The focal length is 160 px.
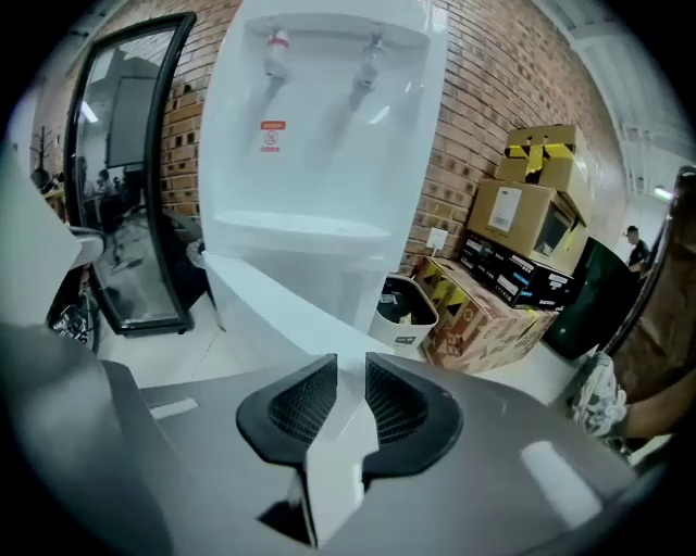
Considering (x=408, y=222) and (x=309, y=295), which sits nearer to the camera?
(x=408, y=222)

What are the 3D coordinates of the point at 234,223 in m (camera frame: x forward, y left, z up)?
(0.183, 0.151, 0.067)

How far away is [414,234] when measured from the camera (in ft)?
2.092

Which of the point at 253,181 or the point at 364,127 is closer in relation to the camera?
the point at 364,127

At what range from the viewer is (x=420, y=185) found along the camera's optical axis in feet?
0.604

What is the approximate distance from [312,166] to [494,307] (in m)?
0.560

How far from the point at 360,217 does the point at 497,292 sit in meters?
0.590

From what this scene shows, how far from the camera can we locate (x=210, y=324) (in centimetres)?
48.0

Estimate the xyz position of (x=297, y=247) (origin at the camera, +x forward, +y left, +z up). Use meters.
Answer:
(0.206, 0.068, 0.036)

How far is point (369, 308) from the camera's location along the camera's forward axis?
32.3cm

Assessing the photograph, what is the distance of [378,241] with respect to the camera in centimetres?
21.5

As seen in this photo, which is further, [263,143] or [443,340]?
[443,340]

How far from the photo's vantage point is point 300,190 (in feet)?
0.659

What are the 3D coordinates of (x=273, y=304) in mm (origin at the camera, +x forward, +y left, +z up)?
(141, 70, -28)

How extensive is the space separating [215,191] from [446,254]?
0.818 meters

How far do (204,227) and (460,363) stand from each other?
0.694 meters

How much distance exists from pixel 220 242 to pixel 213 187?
7.7cm

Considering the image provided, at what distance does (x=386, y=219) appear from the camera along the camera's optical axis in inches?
8.28

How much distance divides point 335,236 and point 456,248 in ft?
2.314

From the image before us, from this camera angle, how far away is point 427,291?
0.605 meters

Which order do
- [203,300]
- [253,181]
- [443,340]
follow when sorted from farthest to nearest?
[203,300] → [443,340] → [253,181]

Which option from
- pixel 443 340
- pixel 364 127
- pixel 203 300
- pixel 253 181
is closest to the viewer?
pixel 364 127

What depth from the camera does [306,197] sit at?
0.205m
